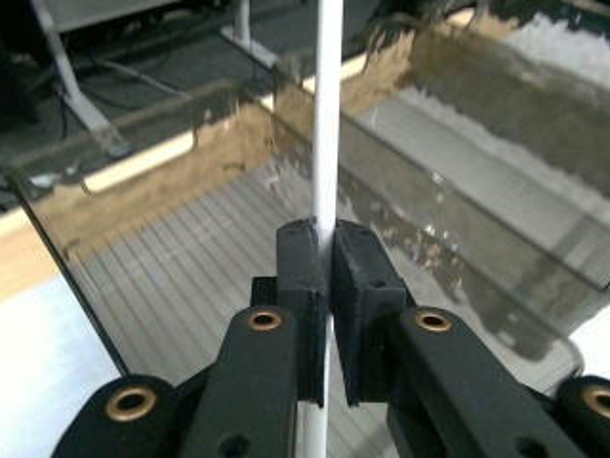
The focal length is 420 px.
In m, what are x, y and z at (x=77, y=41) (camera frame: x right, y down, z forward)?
(-0.938, -0.773, 1.648)

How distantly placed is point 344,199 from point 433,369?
195 mm

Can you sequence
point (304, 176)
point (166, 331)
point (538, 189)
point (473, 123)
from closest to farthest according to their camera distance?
point (166, 331) → point (304, 176) → point (538, 189) → point (473, 123)

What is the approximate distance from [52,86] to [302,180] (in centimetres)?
166.6

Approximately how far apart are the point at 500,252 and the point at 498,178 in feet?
0.496

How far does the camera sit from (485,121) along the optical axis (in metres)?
0.383

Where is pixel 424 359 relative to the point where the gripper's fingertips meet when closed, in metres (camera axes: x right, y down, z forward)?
(0.014, 0.012, -0.050)

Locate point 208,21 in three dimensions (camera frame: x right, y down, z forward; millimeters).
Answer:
(-453, -970, 1913)

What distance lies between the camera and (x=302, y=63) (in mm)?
325

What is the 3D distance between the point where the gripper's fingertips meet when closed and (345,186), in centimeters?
13.6

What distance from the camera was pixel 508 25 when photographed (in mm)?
488

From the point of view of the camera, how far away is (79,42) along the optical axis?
165.7cm

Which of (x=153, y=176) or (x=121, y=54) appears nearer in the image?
(x=153, y=176)

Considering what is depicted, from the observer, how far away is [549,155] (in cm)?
35.2

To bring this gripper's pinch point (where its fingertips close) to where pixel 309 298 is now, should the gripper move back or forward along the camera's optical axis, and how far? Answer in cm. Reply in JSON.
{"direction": "back", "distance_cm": 3.5}

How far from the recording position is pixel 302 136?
25.5 centimetres

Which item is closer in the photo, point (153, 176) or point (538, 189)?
point (153, 176)

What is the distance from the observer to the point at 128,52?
1.713 metres

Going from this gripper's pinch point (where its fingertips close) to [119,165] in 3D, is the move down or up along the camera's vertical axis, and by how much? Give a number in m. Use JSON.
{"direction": "up", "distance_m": 0.050}

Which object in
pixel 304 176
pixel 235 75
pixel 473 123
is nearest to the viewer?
pixel 304 176

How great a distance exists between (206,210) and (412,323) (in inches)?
9.98

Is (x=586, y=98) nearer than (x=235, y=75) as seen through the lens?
Yes

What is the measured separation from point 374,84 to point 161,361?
31.3cm

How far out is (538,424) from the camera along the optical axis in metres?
0.052

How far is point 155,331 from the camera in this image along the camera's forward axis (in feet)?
0.805

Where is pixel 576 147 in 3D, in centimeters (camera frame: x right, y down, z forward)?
(21.3, -6.4, 33.3)

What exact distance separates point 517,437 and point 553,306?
0.662 feet
